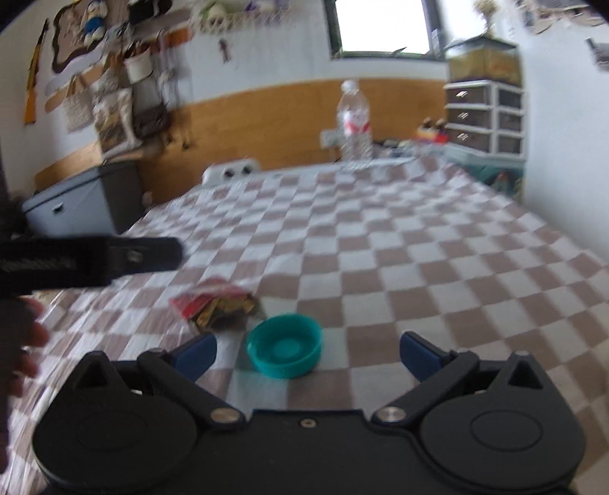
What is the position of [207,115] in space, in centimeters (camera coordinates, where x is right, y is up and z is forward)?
(-53.9, 76.9, 125.0)

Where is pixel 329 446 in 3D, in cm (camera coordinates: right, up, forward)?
(0.4, -3.7, 4.9)

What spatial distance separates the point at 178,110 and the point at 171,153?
244 mm

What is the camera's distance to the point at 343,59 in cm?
115.8

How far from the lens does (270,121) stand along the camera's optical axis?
4.246 feet

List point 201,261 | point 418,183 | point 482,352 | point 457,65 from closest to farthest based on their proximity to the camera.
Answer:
1. point 482,352
2. point 201,261
3. point 418,183
4. point 457,65

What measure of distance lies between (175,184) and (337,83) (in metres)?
1.019

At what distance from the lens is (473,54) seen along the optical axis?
74.0 cm

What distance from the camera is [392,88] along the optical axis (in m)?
1.225

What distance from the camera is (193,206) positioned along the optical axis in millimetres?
583

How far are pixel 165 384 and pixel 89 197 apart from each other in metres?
1.454

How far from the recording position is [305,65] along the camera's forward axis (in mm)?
1167

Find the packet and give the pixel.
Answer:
(212, 304)

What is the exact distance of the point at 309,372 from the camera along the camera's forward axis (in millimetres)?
177

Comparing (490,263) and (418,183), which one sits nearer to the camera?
(490,263)

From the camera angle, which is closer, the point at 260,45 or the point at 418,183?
the point at 418,183

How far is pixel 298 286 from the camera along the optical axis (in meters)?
0.267

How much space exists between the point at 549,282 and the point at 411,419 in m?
0.266
